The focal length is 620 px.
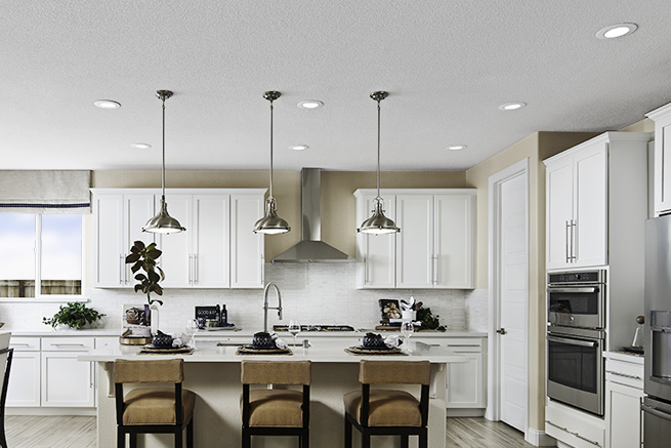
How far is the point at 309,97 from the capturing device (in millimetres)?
4453

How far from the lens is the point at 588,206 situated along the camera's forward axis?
493cm

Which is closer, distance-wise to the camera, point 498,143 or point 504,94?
point 504,94

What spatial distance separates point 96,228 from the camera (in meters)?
6.44

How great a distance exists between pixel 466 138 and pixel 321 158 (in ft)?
4.77

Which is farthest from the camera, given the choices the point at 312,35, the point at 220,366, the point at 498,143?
the point at 498,143

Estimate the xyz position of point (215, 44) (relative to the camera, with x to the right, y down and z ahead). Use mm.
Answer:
(-664, -965, 3426)

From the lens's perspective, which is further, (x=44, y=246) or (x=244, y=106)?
(x=44, y=246)

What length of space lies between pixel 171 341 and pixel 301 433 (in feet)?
3.69

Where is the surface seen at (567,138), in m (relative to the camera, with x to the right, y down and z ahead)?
(1.93, -0.70, 5.73)

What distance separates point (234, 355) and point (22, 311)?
376cm

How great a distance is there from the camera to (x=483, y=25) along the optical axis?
3.35 m

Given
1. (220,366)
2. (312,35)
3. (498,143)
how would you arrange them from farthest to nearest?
(498,143) → (220,366) → (312,35)

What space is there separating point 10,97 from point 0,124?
0.80 metres

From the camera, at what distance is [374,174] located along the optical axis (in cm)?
713

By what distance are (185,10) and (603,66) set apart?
2.50 meters

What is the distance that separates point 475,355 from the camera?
6.55 meters

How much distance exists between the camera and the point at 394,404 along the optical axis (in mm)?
3733

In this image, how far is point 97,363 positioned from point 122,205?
2837 millimetres

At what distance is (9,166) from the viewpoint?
6.39 metres

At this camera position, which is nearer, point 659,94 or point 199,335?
point 659,94

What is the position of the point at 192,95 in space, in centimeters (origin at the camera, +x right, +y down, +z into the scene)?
(-100, -88, 429)

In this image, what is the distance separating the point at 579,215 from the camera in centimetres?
505
